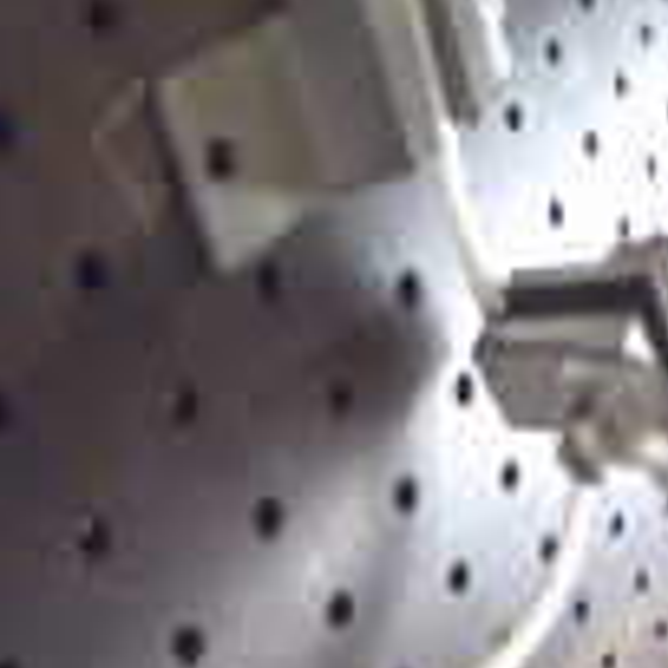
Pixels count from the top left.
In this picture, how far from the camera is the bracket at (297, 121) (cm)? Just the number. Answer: 13.1
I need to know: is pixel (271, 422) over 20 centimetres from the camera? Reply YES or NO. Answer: NO
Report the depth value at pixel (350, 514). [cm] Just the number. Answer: 14.4
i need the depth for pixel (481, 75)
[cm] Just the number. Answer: 12.4
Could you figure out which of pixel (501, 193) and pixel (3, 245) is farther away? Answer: pixel (501, 193)
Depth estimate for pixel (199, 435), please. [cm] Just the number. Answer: 12.5
